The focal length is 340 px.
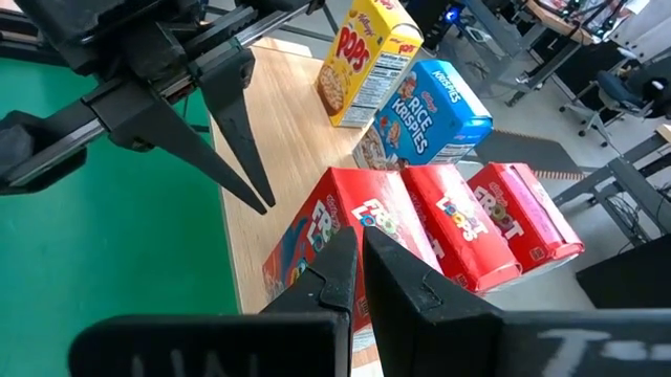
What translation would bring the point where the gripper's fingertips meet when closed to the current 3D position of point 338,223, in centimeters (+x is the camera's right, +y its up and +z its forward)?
(-0.8, 0.2, 4.6)

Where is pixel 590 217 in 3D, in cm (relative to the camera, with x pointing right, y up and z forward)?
(202.5, -24.2, 264.4)

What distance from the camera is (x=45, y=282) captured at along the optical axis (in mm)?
305

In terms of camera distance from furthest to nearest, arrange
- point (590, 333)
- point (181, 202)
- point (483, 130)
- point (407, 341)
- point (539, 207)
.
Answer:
point (181, 202) > point (483, 130) > point (539, 207) > point (407, 341) > point (590, 333)

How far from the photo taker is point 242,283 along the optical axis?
23.4 centimetres

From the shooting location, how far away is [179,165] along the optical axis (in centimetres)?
43.4

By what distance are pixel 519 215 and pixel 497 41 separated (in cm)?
329.3

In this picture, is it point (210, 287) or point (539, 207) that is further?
point (210, 287)

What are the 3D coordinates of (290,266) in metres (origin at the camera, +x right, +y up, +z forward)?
(-0.024, -0.047, 0.199)

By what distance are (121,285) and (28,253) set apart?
8.4 centimetres

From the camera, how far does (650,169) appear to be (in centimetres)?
239.7

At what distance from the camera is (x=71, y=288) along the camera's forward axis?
12.22 inches

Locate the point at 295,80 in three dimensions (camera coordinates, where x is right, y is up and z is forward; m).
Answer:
(-0.043, 0.124, 0.397)

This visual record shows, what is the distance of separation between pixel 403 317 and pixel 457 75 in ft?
0.848

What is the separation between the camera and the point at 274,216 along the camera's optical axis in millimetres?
277

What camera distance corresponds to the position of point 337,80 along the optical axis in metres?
0.365

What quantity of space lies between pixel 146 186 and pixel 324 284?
395 millimetres

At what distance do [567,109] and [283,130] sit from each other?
184.28 inches

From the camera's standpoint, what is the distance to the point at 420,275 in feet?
0.236

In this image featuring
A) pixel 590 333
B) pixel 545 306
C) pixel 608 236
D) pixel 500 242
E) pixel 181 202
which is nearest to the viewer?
pixel 590 333

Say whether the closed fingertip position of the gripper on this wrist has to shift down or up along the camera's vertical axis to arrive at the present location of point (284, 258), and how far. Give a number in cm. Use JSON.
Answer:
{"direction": "down", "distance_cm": 2.5}

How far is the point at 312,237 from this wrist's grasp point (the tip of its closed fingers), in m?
0.070

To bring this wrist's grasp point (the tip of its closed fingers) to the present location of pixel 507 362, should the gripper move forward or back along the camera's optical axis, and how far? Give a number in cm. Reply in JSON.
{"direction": "back", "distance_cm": 7.3}

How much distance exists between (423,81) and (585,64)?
4.637m

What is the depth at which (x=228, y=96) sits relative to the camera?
167mm

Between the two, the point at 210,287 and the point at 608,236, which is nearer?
the point at 210,287

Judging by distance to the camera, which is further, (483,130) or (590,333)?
(483,130)
